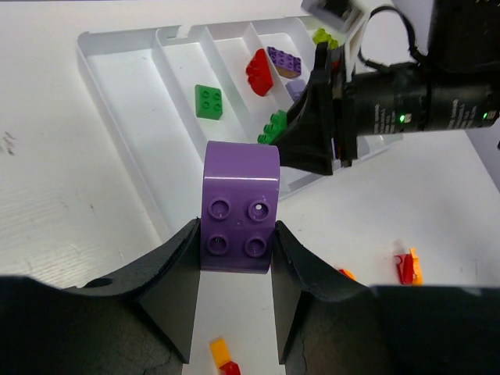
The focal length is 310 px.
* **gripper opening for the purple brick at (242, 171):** 31 mm
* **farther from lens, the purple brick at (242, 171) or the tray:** the tray
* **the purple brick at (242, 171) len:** 58 mm
